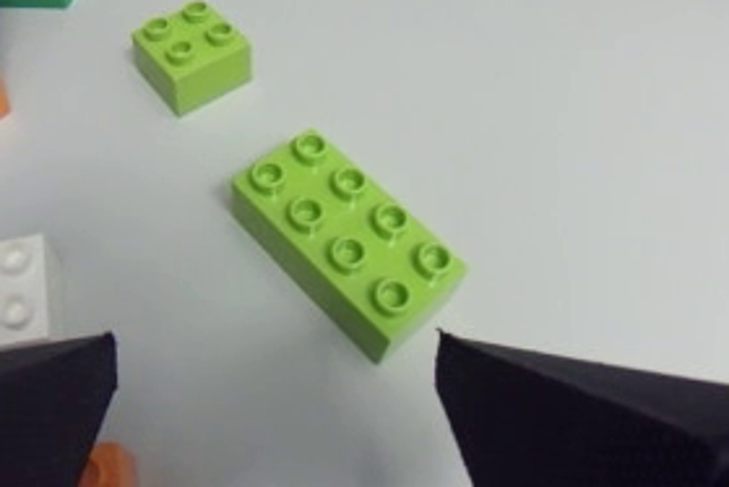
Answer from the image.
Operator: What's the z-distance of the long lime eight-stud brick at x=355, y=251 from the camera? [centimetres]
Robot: Approximately 15.4cm.
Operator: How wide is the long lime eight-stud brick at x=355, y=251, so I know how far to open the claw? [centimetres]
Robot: Approximately 3.5cm.
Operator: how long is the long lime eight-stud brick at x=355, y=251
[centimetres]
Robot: Approximately 6.3cm.
